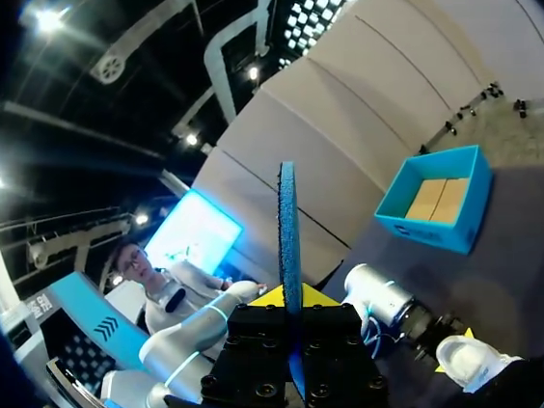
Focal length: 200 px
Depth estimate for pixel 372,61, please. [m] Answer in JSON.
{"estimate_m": 1.61}
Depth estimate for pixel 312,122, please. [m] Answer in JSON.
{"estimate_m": 1.71}
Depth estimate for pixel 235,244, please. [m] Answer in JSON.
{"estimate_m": 2.02}
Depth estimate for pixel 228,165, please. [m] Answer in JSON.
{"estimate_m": 1.90}
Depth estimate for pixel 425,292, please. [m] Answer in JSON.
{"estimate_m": 0.42}
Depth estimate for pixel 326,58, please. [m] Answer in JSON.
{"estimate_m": 1.76}
